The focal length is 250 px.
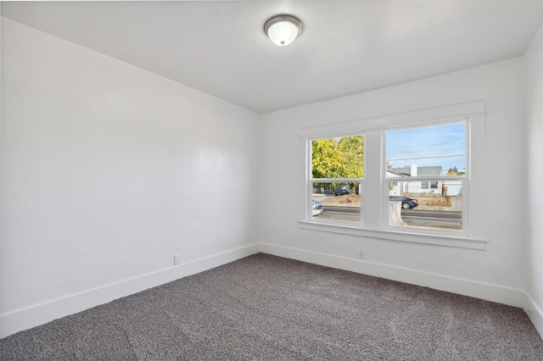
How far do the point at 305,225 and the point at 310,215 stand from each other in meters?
0.20

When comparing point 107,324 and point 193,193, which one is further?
point 193,193

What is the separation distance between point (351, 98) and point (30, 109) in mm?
3657

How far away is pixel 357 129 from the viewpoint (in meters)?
3.67

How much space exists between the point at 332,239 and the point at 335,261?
0.33 m

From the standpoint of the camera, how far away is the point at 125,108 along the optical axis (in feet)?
9.27

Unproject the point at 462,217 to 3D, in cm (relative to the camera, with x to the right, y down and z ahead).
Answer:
(224, 43, 297)

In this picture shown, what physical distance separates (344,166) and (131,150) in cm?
290

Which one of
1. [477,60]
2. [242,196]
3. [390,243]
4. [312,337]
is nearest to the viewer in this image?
[312,337]

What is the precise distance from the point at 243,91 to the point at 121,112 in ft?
5.20

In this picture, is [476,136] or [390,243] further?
[390,243]

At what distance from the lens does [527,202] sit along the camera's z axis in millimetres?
2500

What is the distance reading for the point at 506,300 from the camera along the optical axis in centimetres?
265

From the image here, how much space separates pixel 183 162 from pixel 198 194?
505 mm

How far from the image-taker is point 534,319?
2270mm

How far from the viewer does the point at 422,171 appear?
325 cm

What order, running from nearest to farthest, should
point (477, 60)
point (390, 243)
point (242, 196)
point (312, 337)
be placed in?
point (312, 337), point (477, 60), point (390, 243), point (242, 196)

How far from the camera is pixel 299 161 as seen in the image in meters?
4.25

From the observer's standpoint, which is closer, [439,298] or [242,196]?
[439,298]

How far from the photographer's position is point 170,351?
1.90m

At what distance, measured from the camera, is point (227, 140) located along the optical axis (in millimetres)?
4094

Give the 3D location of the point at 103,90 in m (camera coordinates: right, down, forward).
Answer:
(-1.75, -0.94, 2.64)

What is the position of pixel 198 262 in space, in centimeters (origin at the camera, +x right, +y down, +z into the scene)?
(-102, 115, 357)
